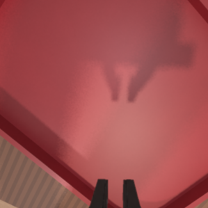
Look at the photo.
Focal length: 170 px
does the camera sit more than 0.1 m from the tray @ (118, 78)
yes
does the camera sit more than 0.088 m from the surface at (82, 170)
yes
does the camera sit more than 0.1 m from the surface at (128, 57)
yes
does the camera sit more than 0.08 m from the surface at (130, 103)
yes
does the camera sit more than 0.08 m from the surface at (99, 9)
yes
does the camera sit more than 0.6 m from the surface at (7, 170)
no
how far away is the surface at (116, 104) from the camera in this shot
In m, please. No need to be exact. Tell me briefly.
Around 0.19 m.
